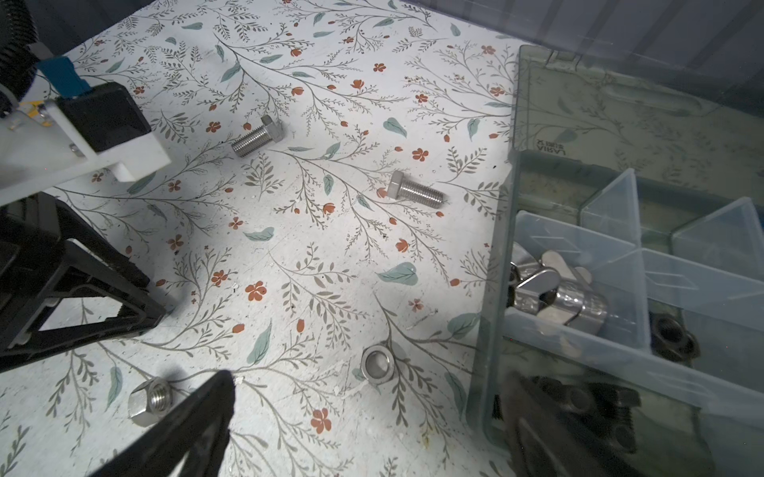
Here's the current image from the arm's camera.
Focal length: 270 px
If the hand sits mid-frame, which side of it, right or left, has less room to spare because of the silver nut seen at (149, 401)? Format: JSON
Answer: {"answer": "left"}
To approach the silver nut seen at (149, 401), should a gripper at the image's centre head right or left in the picture? Format: JSON
Answer: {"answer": "left"}
